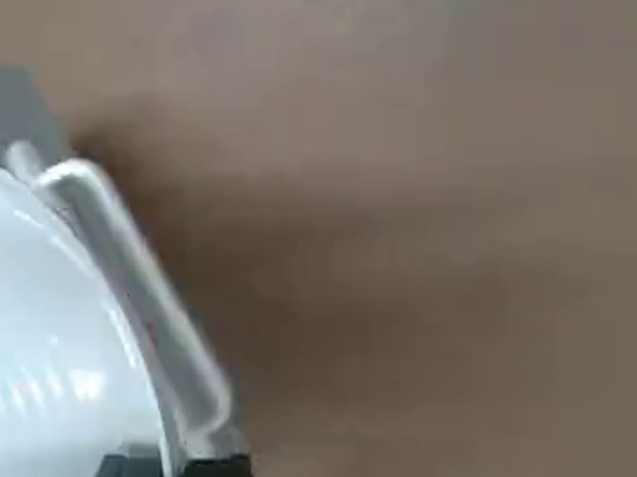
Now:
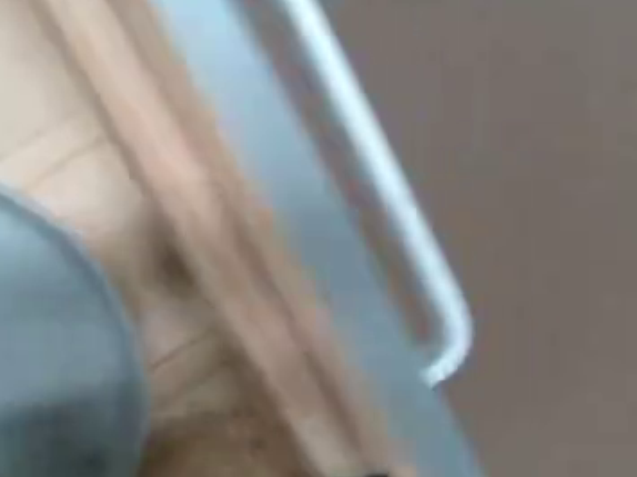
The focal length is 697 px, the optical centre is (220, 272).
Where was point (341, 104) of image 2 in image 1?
[148, 275]
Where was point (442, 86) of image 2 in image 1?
[415, 176]
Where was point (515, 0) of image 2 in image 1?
[486, 105]
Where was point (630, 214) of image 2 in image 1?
[605, 287]
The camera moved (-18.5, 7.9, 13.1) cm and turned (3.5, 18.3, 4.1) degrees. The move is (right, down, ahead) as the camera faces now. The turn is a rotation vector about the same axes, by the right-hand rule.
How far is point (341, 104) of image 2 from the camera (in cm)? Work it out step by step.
Same point in image 1: (148, 275)
Lens distortion: small
Without the rotation = (148, 275) rotated by (-3.5, -18.3, -4.1) degrees = (-91, 334)
Shift in x = -91 − 341 = -432 px
Pixels from centre = -91 − 220 = -311 px
Depth = (focal length × move right − pixels from centre × move ahead) / shift = (697 × (-18.5) − (-311) × 13.1) / (-432) = (-12894.5 − (-4074.1)) / (-432) = -8820.4 / (-432) = 20.4 cm
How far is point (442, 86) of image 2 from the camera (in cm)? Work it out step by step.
Same point in image 1: (415, 176)
Lens distortion: small
Without the rotation = (415, 176) rotated by (-3.5, -18.3, -4.1) degrees = (182, 217)
Shift in x = 182 − 442 = -260 px
Pixels from centre = 182 − 220 = -38 px
Depth = (focal length × move right − pixels from centre × move ahead) / shift = (697 × (-18.5) − (-38) × 13.1) / (-260) = (-12894.5 − (-497.8)) / (-260) = -12396.7 / (-260) = 47.7 cm
